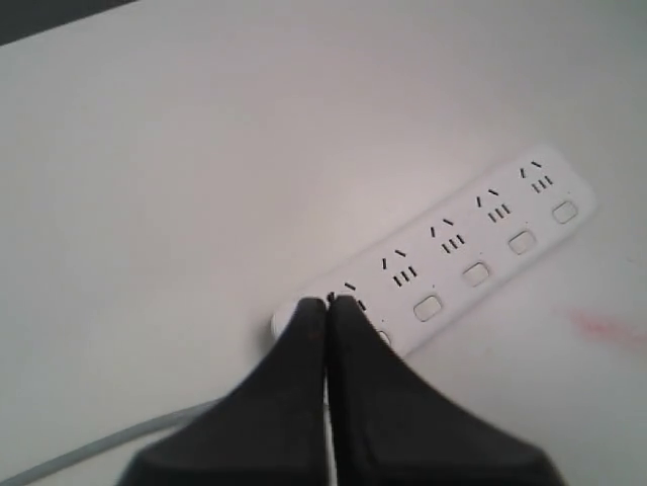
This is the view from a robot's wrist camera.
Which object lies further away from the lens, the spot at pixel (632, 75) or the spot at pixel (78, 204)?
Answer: The spot at pixel (632, 75).
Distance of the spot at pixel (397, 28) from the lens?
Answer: 435 millimetres.
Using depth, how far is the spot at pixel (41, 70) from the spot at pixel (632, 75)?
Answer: 493 millimetres.
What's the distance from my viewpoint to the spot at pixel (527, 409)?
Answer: 341 millimetres.
